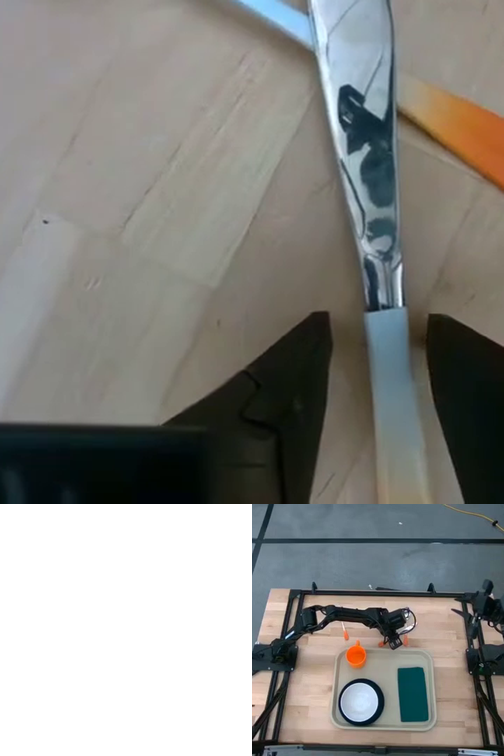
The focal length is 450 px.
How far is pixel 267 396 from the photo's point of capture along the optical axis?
0.07m

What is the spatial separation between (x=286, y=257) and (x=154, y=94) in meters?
0.04

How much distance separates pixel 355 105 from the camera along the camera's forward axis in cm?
8.9

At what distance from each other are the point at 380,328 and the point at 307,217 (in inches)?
1.07

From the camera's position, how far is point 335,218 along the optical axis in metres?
0.09

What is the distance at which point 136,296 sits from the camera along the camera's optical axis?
0.304 feet

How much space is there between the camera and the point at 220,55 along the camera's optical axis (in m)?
0.09

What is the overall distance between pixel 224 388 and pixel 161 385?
0.087 ft

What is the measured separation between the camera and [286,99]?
0.09 meters

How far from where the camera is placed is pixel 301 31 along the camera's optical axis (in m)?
0.09

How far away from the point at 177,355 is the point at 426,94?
0.237ft

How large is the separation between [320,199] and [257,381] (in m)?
0.04

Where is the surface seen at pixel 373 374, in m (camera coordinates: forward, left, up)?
(0.091, -0.025, -0.025)

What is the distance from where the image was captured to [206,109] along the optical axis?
0.09 metres

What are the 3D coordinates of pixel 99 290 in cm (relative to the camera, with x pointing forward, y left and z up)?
(9.3, 2.9, -0.8)

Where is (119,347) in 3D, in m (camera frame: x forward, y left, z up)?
(0.093, 0.025, -0.019)

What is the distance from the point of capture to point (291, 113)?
9.3cm
